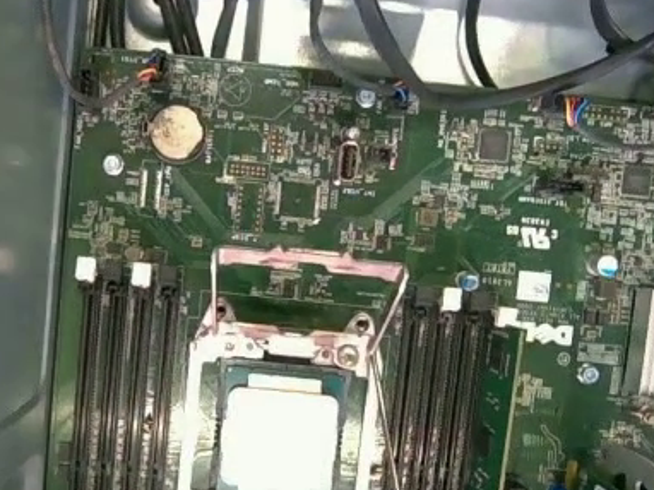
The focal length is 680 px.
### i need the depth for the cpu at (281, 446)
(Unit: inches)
10.3 in

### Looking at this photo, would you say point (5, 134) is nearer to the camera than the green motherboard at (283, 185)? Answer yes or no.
Yes

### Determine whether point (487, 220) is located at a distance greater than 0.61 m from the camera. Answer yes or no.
No

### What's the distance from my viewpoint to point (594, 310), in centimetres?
28.2 cm

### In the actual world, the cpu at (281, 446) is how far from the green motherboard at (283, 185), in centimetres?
10.2 cm

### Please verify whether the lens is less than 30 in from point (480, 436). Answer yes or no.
Yes

